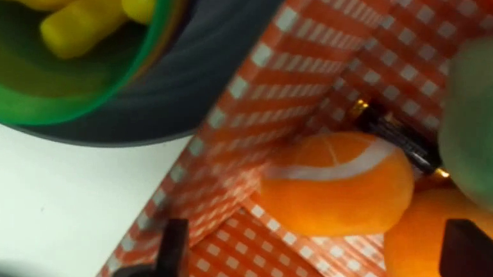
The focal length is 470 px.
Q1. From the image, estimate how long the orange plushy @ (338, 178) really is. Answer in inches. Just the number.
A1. 2.3

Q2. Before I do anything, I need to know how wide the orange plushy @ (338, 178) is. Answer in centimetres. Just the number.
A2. 4.0

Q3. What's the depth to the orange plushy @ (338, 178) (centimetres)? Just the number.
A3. 17.7

